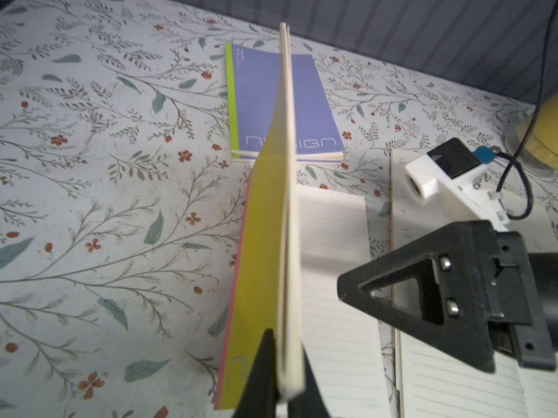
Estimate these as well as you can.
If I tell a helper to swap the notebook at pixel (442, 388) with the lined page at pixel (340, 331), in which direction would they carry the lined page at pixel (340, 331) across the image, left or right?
right
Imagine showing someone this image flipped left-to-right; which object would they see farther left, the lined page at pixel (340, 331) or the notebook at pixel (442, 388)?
the notebook
